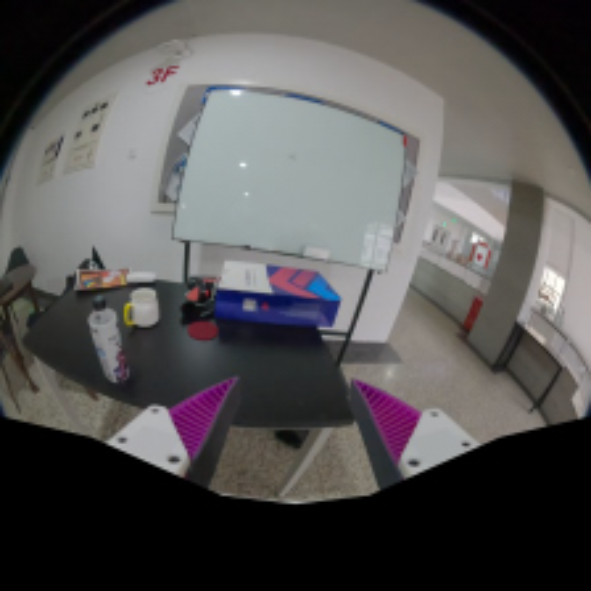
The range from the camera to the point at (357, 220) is 1.19 meters.
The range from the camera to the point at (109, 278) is 0.73 meters.
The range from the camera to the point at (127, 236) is 1.38 meters.
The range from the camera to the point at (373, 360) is 1.99 meters.
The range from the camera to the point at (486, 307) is 2.46 meters.
